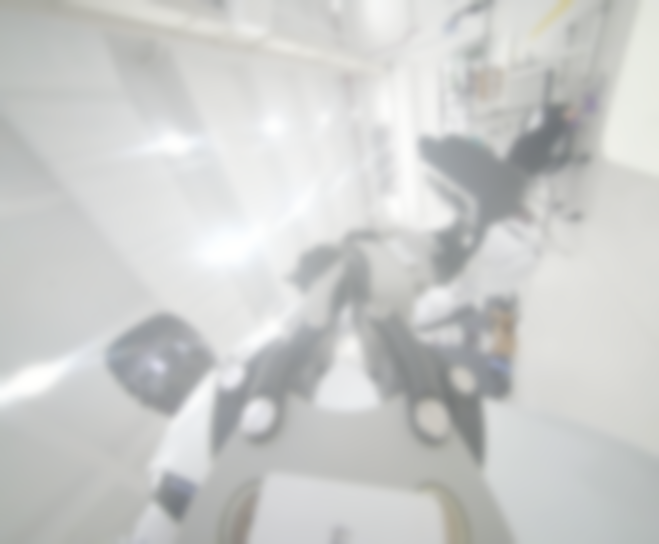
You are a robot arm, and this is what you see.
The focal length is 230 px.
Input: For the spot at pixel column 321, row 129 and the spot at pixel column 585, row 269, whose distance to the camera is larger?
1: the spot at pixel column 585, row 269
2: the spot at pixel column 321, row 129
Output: 2
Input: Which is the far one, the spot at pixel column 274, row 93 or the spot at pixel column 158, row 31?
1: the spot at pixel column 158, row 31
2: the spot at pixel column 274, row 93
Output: 2
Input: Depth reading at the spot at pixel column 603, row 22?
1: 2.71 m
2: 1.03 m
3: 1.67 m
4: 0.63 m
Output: 3
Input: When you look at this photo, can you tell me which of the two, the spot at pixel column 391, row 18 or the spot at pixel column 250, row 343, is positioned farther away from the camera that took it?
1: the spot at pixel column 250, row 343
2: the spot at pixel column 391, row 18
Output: 2
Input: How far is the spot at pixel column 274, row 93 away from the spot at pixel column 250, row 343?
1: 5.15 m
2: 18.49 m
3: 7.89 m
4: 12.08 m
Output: 1
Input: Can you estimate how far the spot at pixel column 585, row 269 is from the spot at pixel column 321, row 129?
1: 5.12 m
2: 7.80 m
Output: 1
